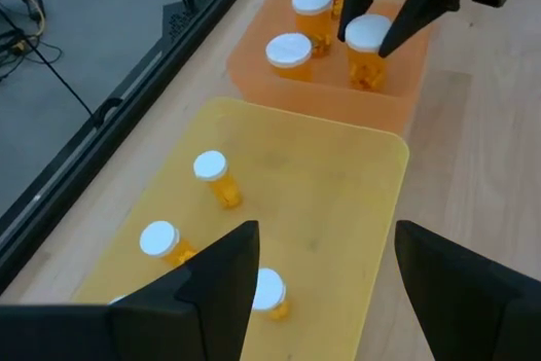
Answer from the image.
**up or down in the image to move the gripper away from the bottle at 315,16?**
down

**Is moving the gripper left a move away from the round white cap at 365,31? Answer yes or no.**
Yes.

**Imagine sliding the bottle at 315,16 to where the yellow bin at 320,167 is: how far left/right, up/down and forward/back does it go, by the camera's axes? In m, please. Use signs: + is right and down and forward.**
0.003, 0.166, -0.038

